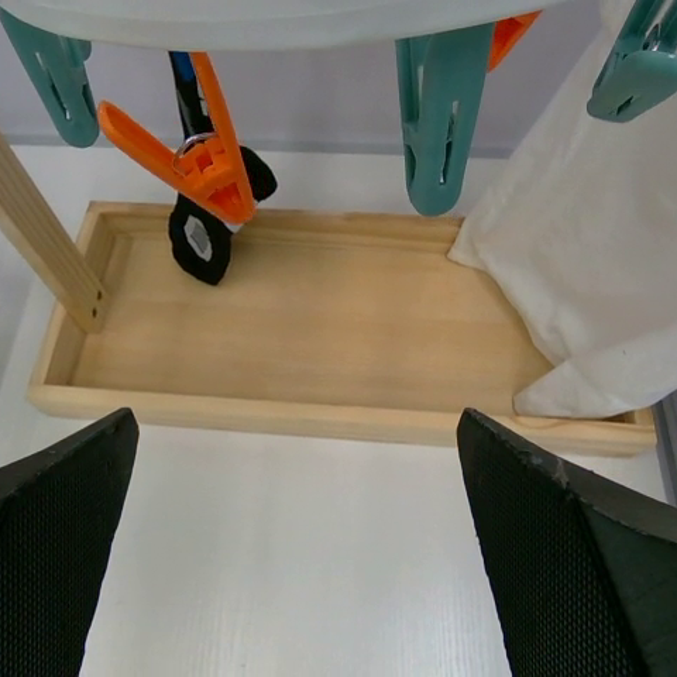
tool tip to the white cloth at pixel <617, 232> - 39 cm
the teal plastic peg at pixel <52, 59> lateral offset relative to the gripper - 8 cm to the left
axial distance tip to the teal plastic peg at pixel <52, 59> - 11 cm
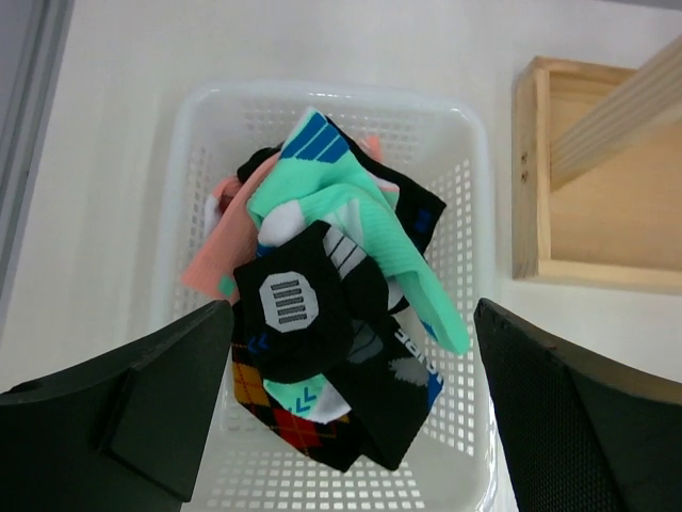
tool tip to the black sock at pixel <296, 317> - 19 cm
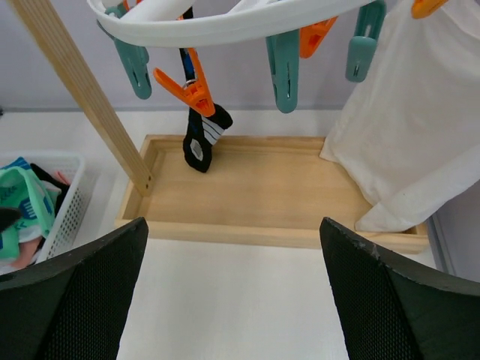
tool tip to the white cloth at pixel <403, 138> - 42 cm
